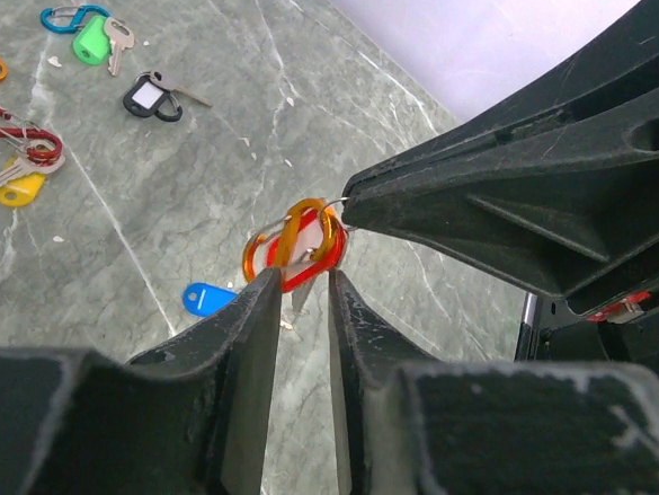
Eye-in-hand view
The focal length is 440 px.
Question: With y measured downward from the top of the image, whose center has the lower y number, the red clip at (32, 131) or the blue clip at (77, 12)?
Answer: the blue clip

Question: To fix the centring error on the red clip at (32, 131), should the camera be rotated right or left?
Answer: left

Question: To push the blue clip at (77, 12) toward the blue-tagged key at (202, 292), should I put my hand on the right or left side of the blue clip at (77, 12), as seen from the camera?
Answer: left

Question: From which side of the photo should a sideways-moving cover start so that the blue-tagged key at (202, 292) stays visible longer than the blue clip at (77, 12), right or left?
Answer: left

